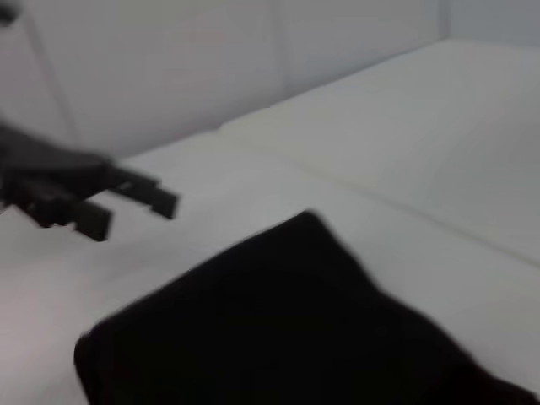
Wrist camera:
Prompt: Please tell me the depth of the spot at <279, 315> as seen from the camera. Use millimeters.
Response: roughly 380mm

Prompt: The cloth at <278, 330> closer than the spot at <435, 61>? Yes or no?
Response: yes

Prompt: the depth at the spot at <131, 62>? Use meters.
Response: roughly 0.782m

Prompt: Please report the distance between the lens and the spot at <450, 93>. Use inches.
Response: roughly 31.9in

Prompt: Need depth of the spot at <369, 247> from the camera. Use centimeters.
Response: roughly 48.2cm

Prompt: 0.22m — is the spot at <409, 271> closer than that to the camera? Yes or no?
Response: no

